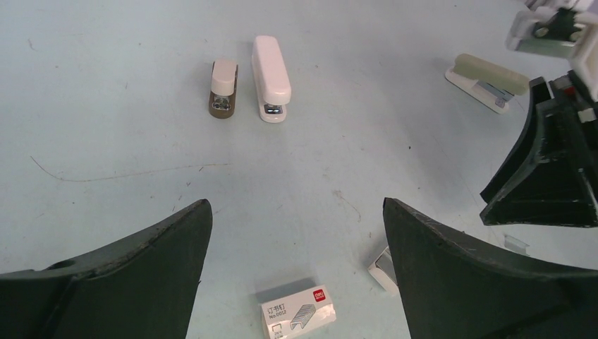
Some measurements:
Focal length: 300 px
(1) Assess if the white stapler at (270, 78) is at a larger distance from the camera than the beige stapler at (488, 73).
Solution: nope
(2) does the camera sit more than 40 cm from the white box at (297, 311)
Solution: nope
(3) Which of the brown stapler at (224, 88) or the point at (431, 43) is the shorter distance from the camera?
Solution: Should be the brown stapler at (224, 88).
